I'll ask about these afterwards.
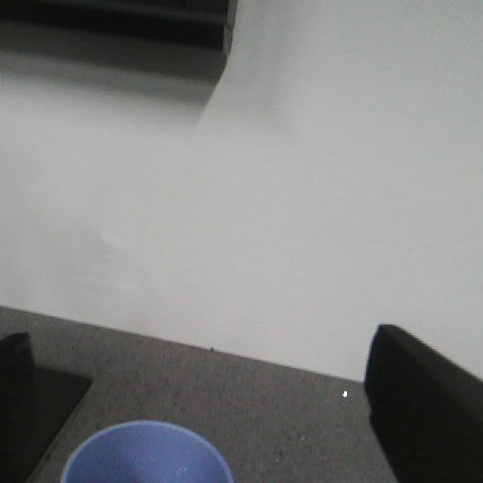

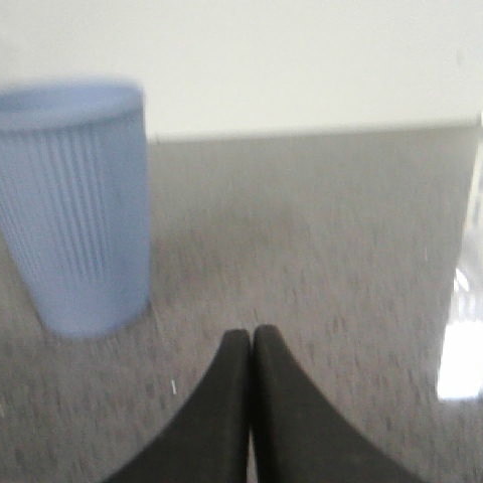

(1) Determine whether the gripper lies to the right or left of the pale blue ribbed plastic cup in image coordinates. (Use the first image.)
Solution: right
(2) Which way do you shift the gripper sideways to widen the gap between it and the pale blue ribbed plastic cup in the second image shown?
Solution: right
